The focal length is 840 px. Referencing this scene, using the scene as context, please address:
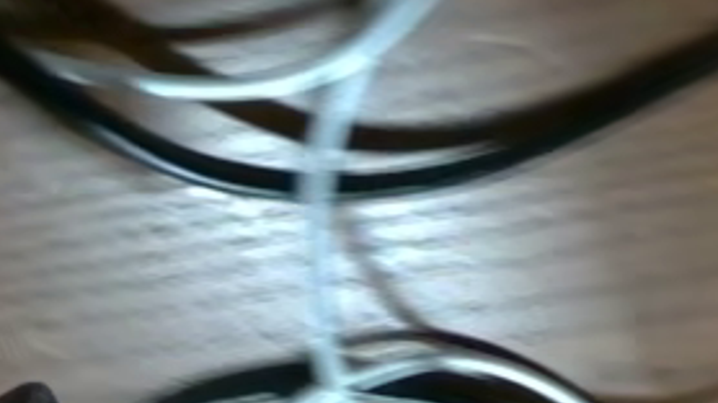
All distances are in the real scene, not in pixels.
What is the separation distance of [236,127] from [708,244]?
0.08 metres

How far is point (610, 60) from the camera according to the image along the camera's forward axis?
122mm

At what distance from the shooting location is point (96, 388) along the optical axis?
15.0 cm

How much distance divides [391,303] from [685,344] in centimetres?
5.6

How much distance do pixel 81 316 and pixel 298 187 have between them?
42 mm

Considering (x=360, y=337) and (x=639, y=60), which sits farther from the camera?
(x=360, y=337)

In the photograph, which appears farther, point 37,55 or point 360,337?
point 360,337

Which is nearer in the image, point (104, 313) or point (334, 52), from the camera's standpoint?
point (334, 52)

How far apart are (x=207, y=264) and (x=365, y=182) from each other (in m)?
0.03

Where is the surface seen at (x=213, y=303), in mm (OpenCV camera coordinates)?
(-23, 16, 141)

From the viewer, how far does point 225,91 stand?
0.12 metres

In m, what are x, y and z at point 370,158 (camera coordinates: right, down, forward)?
(0.002, -0.007, 0.129)

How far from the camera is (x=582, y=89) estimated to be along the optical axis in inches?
4.87

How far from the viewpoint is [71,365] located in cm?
14.7

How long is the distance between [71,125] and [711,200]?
10.0 centimetres

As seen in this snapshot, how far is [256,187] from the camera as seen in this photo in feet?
0.43

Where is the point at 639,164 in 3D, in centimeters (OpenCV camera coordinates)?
(4.5, -0.6, 13.1)

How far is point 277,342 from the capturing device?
146 mm

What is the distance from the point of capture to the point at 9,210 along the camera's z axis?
0.13m

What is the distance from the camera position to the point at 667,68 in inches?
4.82

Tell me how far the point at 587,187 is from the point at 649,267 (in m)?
0.02
